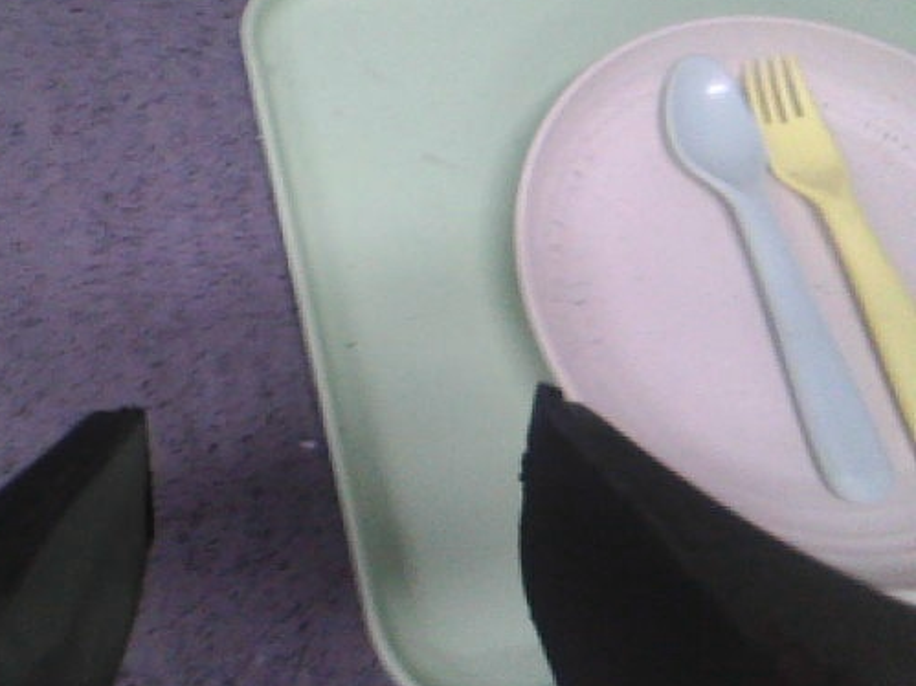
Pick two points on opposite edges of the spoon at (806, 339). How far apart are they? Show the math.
Actual size ≈ 16.2 cm
Edges: (680, 61), (879, 498)
Apparent size = √((879 − 680)² + (498 − 61)²) = 480 px
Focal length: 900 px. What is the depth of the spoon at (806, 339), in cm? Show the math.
Depth = focal length × actual size / apparent size = 900 × 16.2 / 480 = 30.4 cm
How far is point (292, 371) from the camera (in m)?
0.294
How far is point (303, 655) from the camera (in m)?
0.260
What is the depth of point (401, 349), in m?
0.297
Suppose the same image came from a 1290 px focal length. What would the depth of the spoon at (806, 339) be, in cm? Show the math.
Depth = focal length × actual size / apparent size = 1290 × 16.2 / 480 = 43.5 cm
